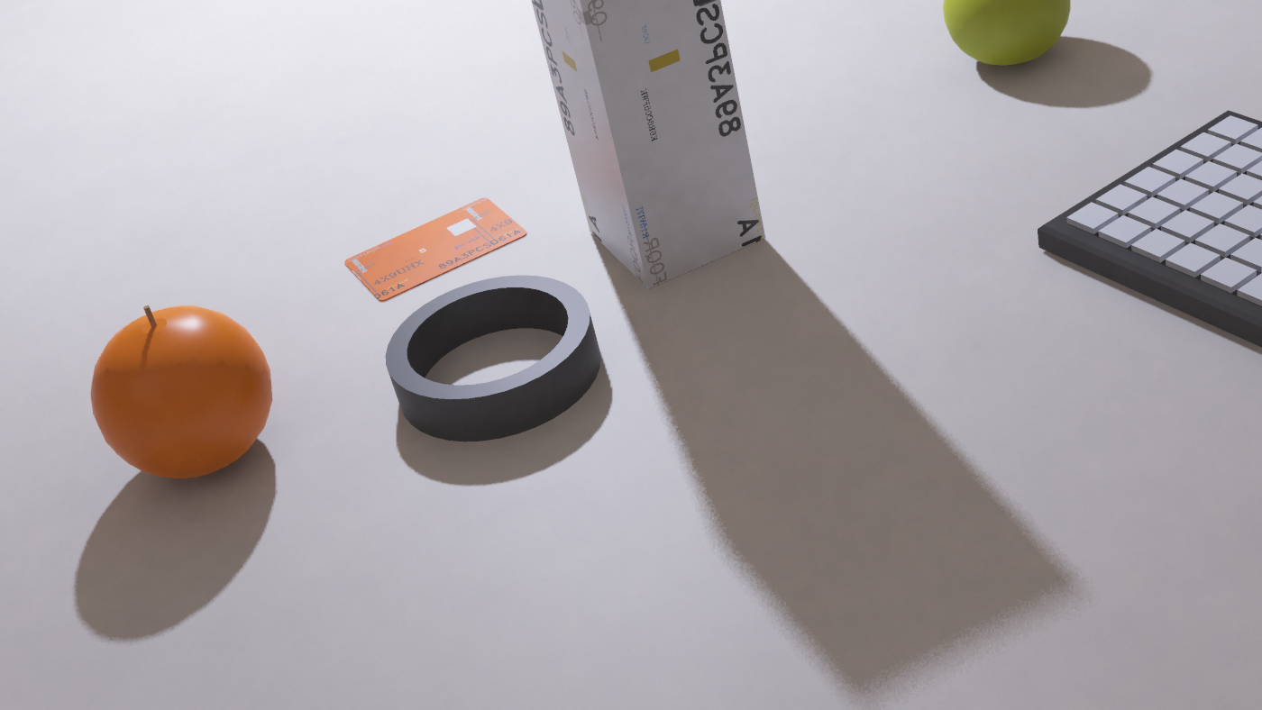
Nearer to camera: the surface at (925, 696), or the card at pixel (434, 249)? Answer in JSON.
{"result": "surface at (925, 696)"}

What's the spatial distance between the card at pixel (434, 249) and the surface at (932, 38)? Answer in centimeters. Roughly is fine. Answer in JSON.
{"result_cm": 31}

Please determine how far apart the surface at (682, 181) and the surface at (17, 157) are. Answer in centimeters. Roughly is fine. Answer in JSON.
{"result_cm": 51}

